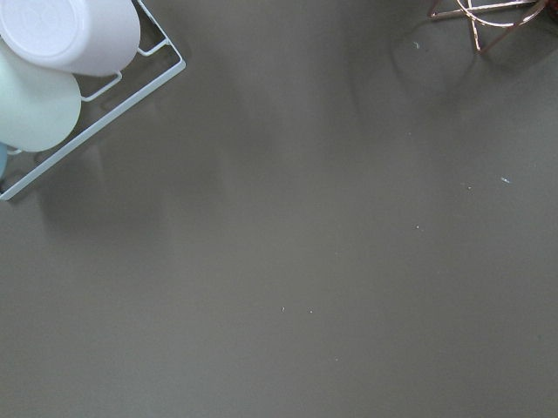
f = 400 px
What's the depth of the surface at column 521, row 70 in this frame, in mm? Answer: About 389 mm from the camera.
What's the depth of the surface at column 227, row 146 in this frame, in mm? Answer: About 398 mm from the camera.
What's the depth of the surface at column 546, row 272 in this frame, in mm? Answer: About 385 mm from the camera.
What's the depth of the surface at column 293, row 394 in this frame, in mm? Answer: About 393 mm from the camera.
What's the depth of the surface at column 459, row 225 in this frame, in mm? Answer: About 389 mm from the camera.
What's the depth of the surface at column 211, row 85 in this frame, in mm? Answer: About 399 mm from the camera.
